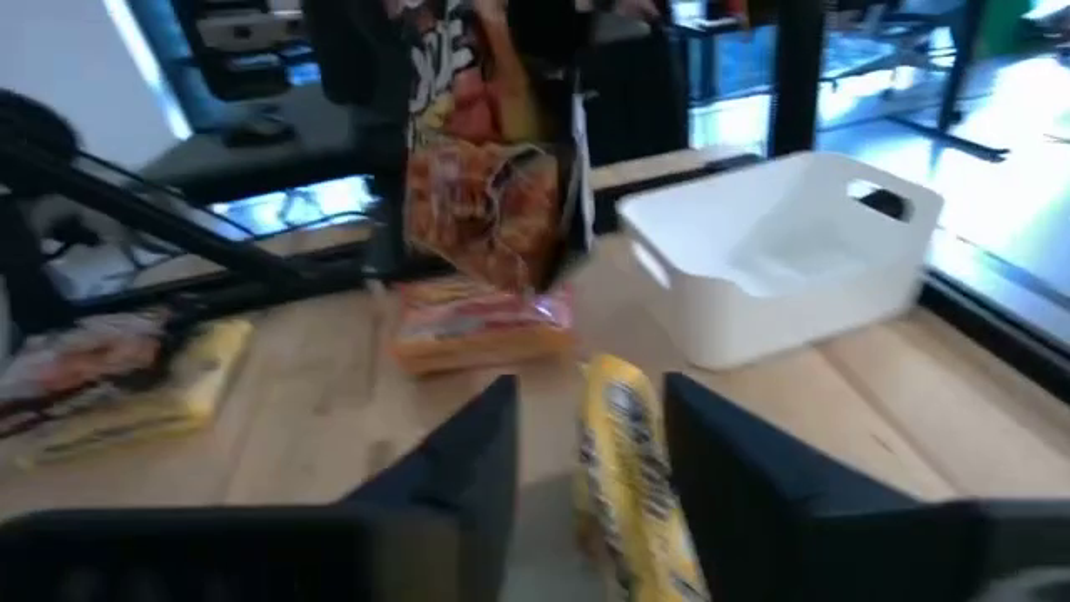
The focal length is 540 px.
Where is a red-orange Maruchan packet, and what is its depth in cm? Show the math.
Location: (470, 325)
Endpoints: (394, 330), (570, 308)
Size in the image = √((570 - 394)² + (330 - 308)²) = 177 px
Physical size ≈ 13.4 cm
Depth = focal length × physical size / size in the image = 540 × 13.4 / 177 = 40.9 cm
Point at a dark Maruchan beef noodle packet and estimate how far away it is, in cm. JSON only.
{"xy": [499, 216], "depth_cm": 14.7}
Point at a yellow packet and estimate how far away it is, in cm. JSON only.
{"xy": [629, 510], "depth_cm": 16.9}
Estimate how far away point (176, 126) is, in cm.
298.0
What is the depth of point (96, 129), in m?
2.760
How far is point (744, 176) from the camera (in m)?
0.442
